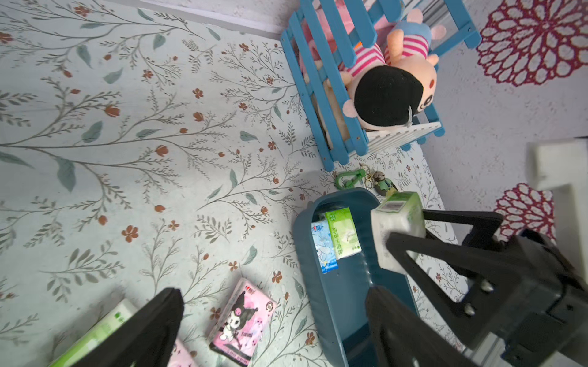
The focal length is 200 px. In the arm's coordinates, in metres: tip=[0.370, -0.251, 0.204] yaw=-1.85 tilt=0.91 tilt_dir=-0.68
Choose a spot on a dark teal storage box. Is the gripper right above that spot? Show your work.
Dark teal storage box: at (337, 289)
Going straight down, the gripper lands at: (208, 274)
Offset right in the picture ≈ 0.210 m
Offset up in the picture ≈ -0.028 m
Picture right, in the arm's axes = (cos(yaw), sin(yaw)) = (cos(-1.85), sin(-1.85)) = (-0.276, -0.961)
Picture up, in the arm's axes = (-sin(yaw), cos(yaw)) = (0.961, -0.276)
Move = offset right × picture right + offset up × picture up = 0.210 × (-0.276, -0.961) + (-0.028) × (0.961, -0.276) = (-0.085, -0.194) m
New position = tip + move = (0.370, -0.251) + (-0.085, -0.194) = (0.285, -0.445) m
Length of the move = √((-0.085)² + (-0.194)²) = 0.212 m
Lined up (within 0.02 m)? 0.212 ≥ 0.02, so no
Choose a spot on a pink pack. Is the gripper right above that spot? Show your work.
Pink pack: at (246, 316)
Going straight down, the gripper lands at: (208, 274)
Offset right in the picture ≈ 0.044 m
Offset up in the picture ≈ -0.045 m
Picture right, in the arm's axes = (cos(yaw), sin(yaw)) = (cos(-1.85), sin(-1.85)) = (-0.276, -0.961)
Picture up, in the arm's axes = (-sin(yaw), cos(yaw)) = (0.961, -0.276)
Move = offset right × picture right + offset up × picture up = 0.044 × (-0.276, -0.961) + (-0.045) × (0.961, -0.276) = (-0.055, -0.030) m
New position = tip + move = (0.370, -0.251) + (-0.055, -0.030) = (0.315, -0.281) m
Length of the move = √((-0.055)² + (-0.030)²) = 0.063 m
Lined up (within 0.02 m)? 0.063 ≥ 0.02, so no
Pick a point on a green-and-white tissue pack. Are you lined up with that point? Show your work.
Green-and-white tissue pack: at (397, 217)
Going straight down, the gripper lands at: (208, 274)
Offset right in the picture ≈ 0.130 m
Offset up in the picture ≈ 0.050 m
Picture right, in the arm's axes = (cos(yaw), sin(yaw)) = (cos(-1.85), sin(-1.85)) = (-0.276, -0.961)
Picture up, in the arm's axes = (-sin(yaw), cos(yaw)) = (0.961, -0.276)
Move = offset right × picture right + offset up × picture up = 0.130 × (-0.276, -0.961) + 0.050 × (0.961, -0.276) = (0.012, -0.139) m
New position = tip + move = (0.370, -0.251) + (0.012, -0.139) = (0.382, -0.390) m
Length of the move = √(0.012² + (-0.139)²) = 0.140 m
Lined up (within 0.02 m)? 0.140 ≥ 0.02, so no
